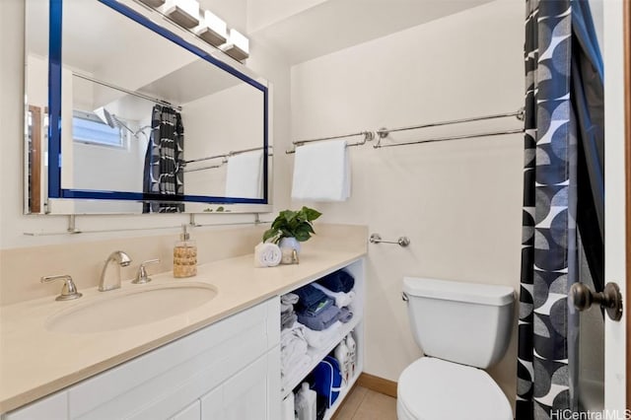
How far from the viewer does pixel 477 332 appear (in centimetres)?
122

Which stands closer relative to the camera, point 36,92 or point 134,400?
point 134,400

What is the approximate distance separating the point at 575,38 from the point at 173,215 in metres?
1.56

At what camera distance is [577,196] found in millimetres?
813

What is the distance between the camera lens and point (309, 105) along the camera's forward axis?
1.91 m

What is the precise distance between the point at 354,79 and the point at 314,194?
0.78m

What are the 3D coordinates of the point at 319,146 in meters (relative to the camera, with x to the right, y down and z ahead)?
(0.03, -0.39, 1.68)

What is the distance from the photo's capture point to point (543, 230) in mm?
847

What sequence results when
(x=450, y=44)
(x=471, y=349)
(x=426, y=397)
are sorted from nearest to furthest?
(x=426, y=397) < (x=471, y=349) < (x=450, y=44)

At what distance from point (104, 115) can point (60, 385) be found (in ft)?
2.94

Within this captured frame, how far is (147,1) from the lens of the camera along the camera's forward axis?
45.2 inches

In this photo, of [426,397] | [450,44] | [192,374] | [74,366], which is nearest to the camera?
[74,366]

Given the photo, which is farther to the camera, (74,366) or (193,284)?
(193,284)

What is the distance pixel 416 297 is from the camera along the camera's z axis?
4.43 ft

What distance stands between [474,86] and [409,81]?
0.34 meters

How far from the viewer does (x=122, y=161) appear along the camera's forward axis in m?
1.05

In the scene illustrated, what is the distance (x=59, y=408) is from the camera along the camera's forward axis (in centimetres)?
47

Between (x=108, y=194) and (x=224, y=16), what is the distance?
116 cm

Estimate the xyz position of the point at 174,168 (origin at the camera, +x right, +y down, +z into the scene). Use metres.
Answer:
(-0.64, -0.19, 1.23)

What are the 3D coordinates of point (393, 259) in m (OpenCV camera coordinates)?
(0.46, 0.29, 1.61)

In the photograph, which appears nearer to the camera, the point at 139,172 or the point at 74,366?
the point at 74,366

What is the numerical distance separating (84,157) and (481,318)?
1695 millimetres

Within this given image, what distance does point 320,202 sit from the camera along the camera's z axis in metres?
1.87
